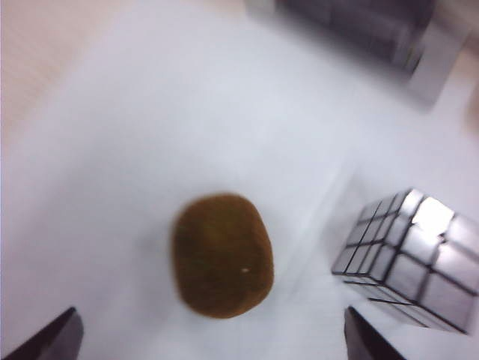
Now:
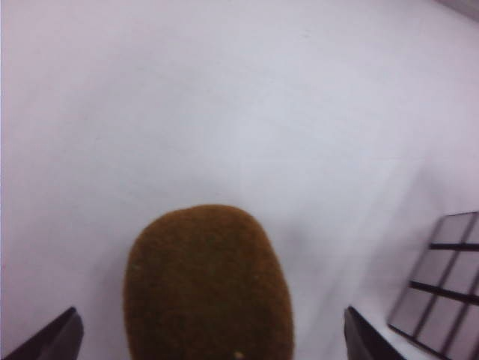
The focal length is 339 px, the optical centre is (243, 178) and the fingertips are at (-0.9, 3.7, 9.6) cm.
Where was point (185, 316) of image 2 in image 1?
[214, 250]
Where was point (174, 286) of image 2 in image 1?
[207, 235]
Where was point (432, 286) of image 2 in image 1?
[356, 243]
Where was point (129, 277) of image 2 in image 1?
[177, 234]
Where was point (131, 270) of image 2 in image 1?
[178, 229]
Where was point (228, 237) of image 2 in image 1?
[238, 209]
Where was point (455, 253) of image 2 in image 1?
[369, 223]
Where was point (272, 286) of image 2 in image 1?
[263, 236]
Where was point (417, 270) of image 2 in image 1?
[350, 237]
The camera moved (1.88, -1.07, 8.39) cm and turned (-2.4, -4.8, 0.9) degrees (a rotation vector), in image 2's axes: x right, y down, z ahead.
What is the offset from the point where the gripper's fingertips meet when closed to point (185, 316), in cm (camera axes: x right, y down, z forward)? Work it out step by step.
In image 1: (214, 250)
Lens distortion: small
Corrected for the turn = (214, 250) rotated by (2.4, 4.8, -0.9) degrees = (244, 235)
Parallax in y = 235 - 316 = -81 px
Pixels from centre = 235 - 178 = 57 px
Depth = (focal length · move down - pixels from centre · move ahead) / parallax = (339 · (-1.07) - 57 · 8.39) / (-81) = (-362.73 - 478.23) / (-81) = -840.96 / (-81) = 10.4 cm
Right of the camera = (x - centre x) · depth / focal length = (185 - 243) · 10.4 / 339 = -1.8 cm
Down from the camera = (y - centre y) · depth / focal length = (316 - 178) · 10.4 / 339 = 4.2 cm
Offset = (right, down, depth) - fingertips = (-1.8, 4.2, 10.4) - (-0.9, 3.7, 9.6) = (-0.9, 0.5, 0.8) cm
If I closed now, would that point be between the fingertips? yes
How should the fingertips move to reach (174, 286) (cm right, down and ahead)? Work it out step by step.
In image 1: (207, 235)
Lens distortion: small
Corrected for the turn = (207, 235) rotated by (2.4, 4.8, -0.9) degrees = (236, 221)
Parallax in y = 221 - 286 = -65 px
Pixels from centre = 221 - 178 = 43 px
Depth = (focal length · move down - pixels from centre · move ahead) / parallax = (339 · (-1.07) - 43 · 8.39) / (-65) = (-362.73 - 360.77) / (-65) = -723.5 / (-65) = 11.1 cm
Right of the camera = (x - centre x) · depth / focal length = (174 - 243) · 11.1 / 339 = -2.3 cm
Down from the camera = (y - centre y) · depth / focal length = (286 - 178) · 11.1 / 339 = 3.5 cm
Offset = (right, down, depth) - fingertips = (-2.3, 3.5, 11.1) - (-0.9, 3.7, 9.6) = (-1.4, -0.2, 1.5) cm
If I closed now, would that point be between the fingertips? maybe
